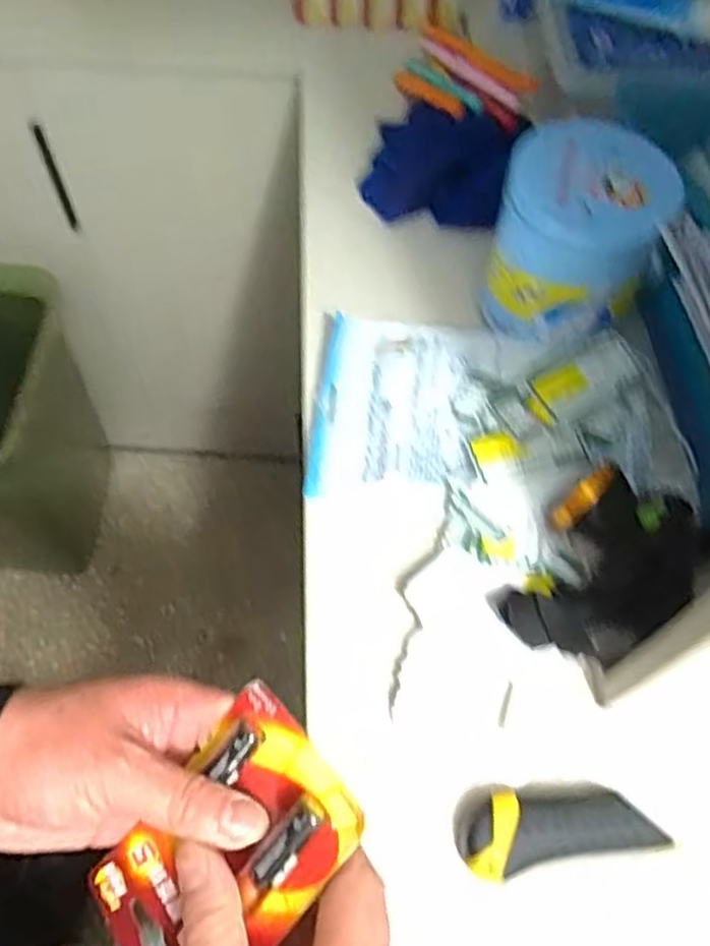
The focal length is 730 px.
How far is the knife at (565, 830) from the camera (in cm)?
37.5
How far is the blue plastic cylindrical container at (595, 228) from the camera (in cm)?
49.5
